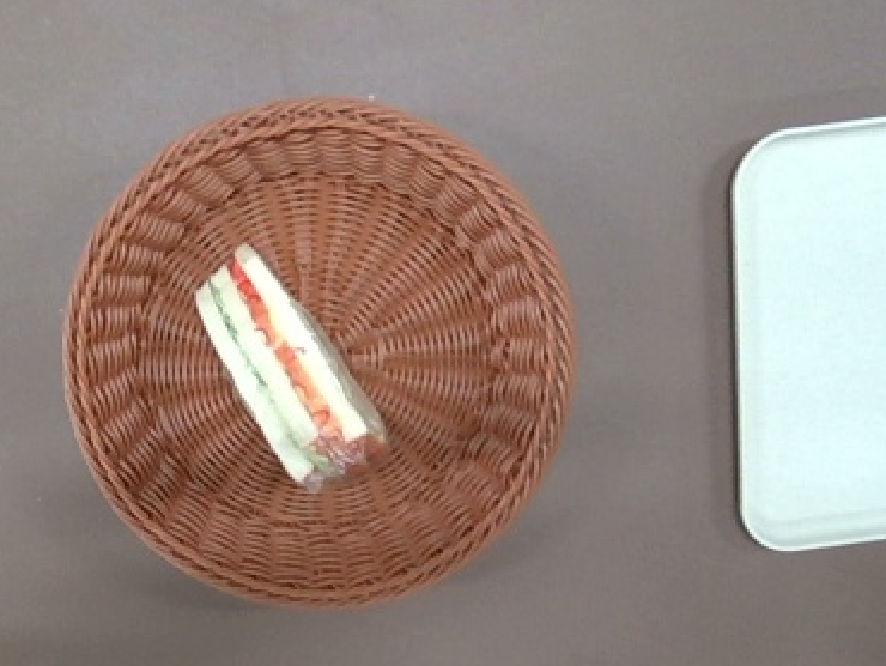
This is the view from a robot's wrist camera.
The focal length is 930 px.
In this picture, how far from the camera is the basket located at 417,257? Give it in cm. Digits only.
55.6

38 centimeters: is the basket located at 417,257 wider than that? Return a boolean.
False

